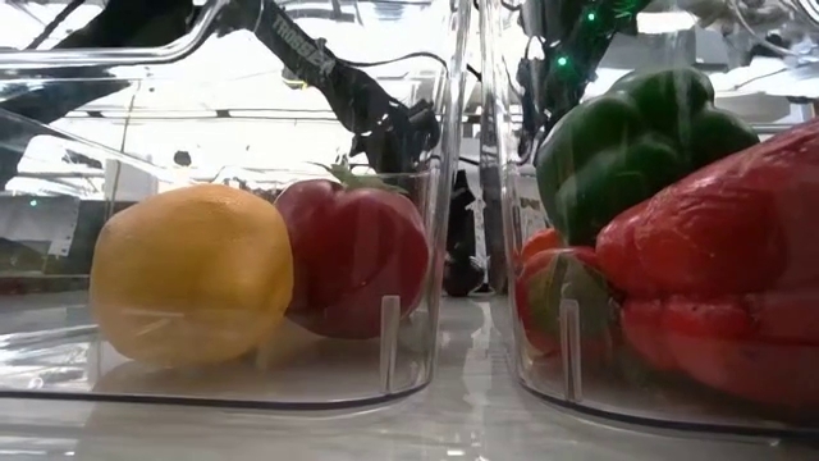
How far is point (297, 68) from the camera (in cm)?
53.0
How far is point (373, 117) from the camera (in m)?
0.54
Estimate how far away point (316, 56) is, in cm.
52.2
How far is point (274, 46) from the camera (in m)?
0.52
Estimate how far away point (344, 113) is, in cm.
54.7
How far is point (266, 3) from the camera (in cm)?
50.1
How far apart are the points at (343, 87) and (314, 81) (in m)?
0.04
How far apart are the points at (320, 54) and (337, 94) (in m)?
0.06
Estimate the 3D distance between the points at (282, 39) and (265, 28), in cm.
2.1
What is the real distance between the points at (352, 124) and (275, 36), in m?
0.14
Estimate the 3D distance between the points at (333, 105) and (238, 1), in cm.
15.5
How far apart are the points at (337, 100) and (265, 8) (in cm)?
13.2
